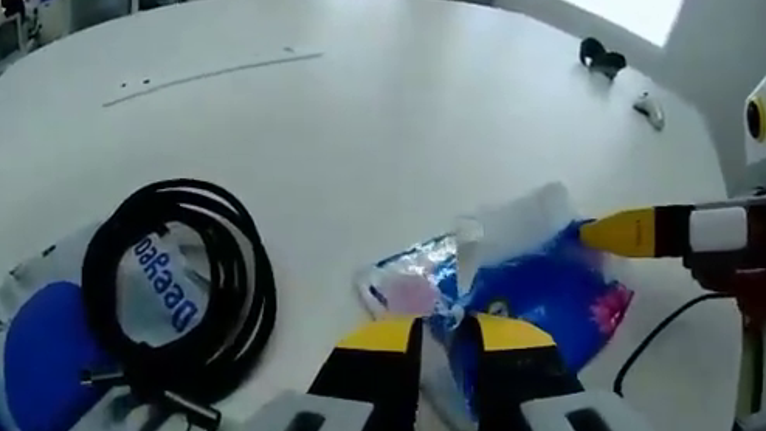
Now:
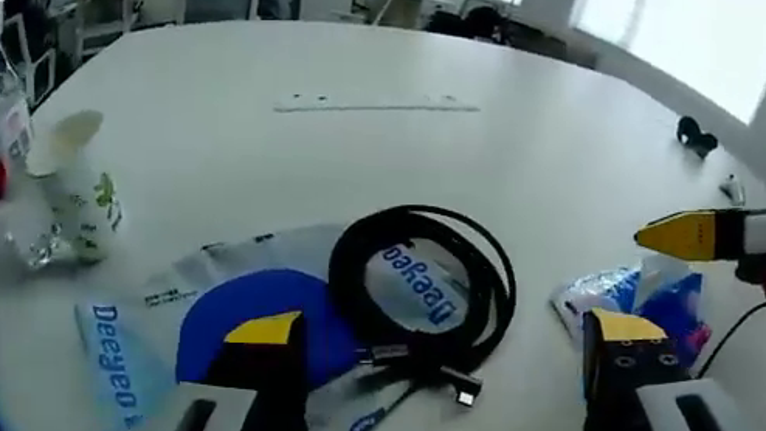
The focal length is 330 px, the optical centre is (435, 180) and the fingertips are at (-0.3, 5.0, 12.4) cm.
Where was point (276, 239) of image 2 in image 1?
[57, 250]
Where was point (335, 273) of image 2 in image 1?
[86, 279]
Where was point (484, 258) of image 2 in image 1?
[228, 236]
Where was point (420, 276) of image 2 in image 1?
[161, 271]
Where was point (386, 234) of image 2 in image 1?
[139, 224]
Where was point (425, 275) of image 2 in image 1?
[166, 269]
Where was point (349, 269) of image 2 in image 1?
[102, 273]
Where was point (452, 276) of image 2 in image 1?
[191, 267]
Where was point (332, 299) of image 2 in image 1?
[87, 310]
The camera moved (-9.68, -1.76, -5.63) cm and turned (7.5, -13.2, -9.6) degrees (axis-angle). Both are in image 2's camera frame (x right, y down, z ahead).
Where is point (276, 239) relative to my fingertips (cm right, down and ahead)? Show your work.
Match in image 1: (57, 250)
Lens distortion: too large to triangulate
Depth ~ 18.4 cm
Right of the camera ~ -9.8 cm
Down from the camera ~ 3.6 cm
Offset = (right, down, depth) - fingertips = (-9.8, 3.6, 18.4) - (-0.3, 5.0, 12.4) = (-9.5, -1.4, 6.0) cm
Would the fingertips close on that exact spot? no
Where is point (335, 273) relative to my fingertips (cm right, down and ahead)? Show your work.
Match in image 1: (86, 279)
Lens distortion: too large to triangulate
Depth ~ 16.9 cm
Right of the camera ~ -5.4 cm
Down from the camera ~ 5.1 cm
Offset = (right, down, depth) - fingertips = (-5.4, 5.1, 16.9) - (-0.3, 5.0, 12.4) = (-5.1, 0.1, 4.5) cm
Would the fingertips close on that exact spot? no
